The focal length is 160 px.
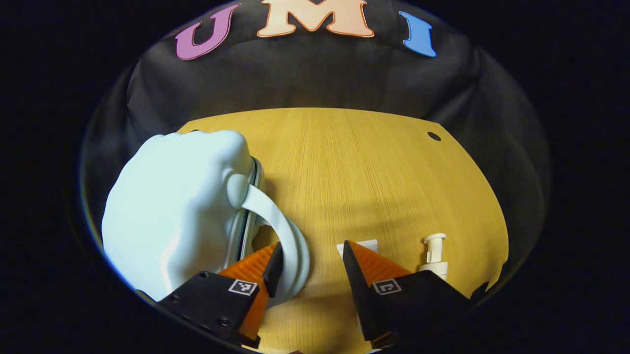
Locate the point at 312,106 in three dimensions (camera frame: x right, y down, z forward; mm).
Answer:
(-3, -311, 530)

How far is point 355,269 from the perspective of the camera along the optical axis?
96mm

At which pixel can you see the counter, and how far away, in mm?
(374, 172), 268 mm

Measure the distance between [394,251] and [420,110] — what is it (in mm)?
629

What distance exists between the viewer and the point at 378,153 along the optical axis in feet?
1.01

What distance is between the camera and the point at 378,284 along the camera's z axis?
2.49 inches

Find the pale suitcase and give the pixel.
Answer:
(173, 211)

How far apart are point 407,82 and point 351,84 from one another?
227mm

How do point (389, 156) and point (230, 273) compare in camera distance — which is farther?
point (389, 156)

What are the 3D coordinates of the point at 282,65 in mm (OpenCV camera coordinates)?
(-103, -431, 381)

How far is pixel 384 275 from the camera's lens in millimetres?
78

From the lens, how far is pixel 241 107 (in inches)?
20.52

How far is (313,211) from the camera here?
8.49 inches

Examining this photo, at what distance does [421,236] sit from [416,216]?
3.8 centimetres

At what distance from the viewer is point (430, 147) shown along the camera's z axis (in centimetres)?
33.4

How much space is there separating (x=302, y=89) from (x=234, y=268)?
0.58 m

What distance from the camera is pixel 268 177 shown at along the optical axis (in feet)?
0.87

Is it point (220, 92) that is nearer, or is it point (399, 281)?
point (399, 281)

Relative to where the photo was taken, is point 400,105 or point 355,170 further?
point 400,105
